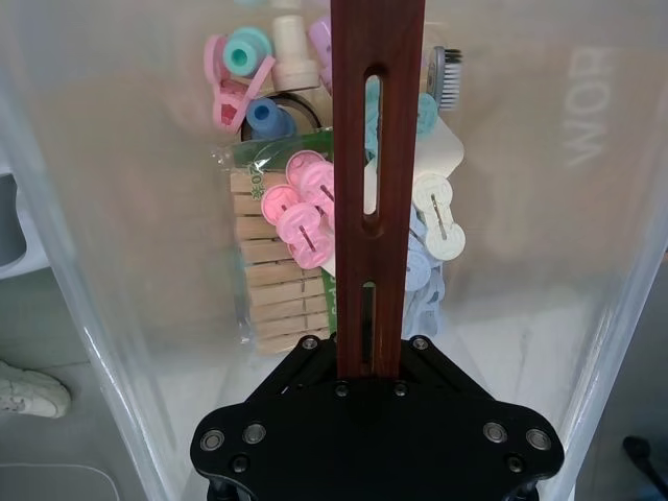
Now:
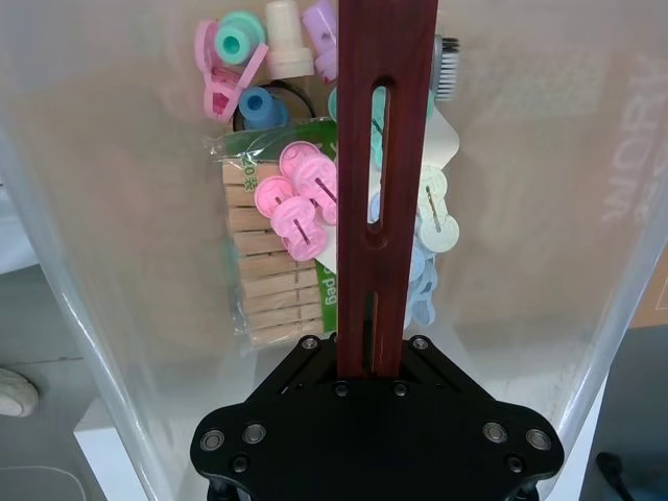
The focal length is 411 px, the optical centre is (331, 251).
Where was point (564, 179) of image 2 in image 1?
[525, 127]
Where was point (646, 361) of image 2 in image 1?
[664, 338]
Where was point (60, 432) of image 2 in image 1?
[92, 432]
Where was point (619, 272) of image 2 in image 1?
[590, 216]
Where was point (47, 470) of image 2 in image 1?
[81, 470]
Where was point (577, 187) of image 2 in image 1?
[538, 135]
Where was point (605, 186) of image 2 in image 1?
[565, 132]
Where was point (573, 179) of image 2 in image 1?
[533, 127]
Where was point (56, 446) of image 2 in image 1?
[89, 446]
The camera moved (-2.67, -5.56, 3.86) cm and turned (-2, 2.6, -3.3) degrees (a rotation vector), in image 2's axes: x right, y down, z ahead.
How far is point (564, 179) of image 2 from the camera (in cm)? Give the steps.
In image 1: (525, 127)
Lens distortion: small
With the camera's turn undone = (525, 127) rotated by (2, -2.6, 3.3) degrees = (512, 125)
Parallax in y = 125 − 179 = -54 px
Pixels from centre = 125 − 251 = -126 px
Depth = (focal length × move down − pixels from centre × move ahead) / parallax = (411 × (-5.56) − (-126) × 3.86) / (-54) = (-2285.16 − (-486.36)) / (-54) = -1798.8 / (-54) = 33.3 cm
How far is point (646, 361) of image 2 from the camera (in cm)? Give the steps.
In image 1: (664, 338)
Lens distortion: small
With the camera's turn undone = (664, 338) rotated by (2, -2.6, 3.3) degrees = (627, 338)
Parallax in y = 338 − 361 = -23 px
Pixels from centre = 338 − 251 = 87 px
Depth = (focal length × move down − pixels from centre × move ahead) / parallax = (411 × (-5.56) − 87 × 3.86) / (-23) = (-2285.16 − 335.82) / (-23) = -2620.98 / (-23) = 114.0 cm
